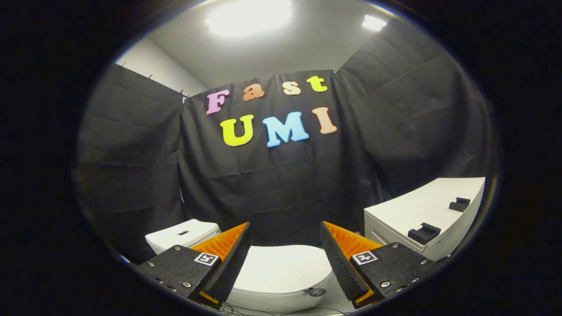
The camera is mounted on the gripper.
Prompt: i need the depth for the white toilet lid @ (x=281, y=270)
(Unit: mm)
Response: approx. 373 millimeters

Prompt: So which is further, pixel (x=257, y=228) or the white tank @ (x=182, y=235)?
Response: pixel (x=257, y=228)

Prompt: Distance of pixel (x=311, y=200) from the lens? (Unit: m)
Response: approx. 1.154 meters

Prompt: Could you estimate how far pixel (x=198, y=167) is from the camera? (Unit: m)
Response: approx. 1.078 meters

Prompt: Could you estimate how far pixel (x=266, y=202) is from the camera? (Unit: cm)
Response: approx. 112.4 centimeters

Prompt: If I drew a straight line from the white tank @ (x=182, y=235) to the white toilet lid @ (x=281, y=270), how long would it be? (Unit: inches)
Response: approx. 16.1 inches

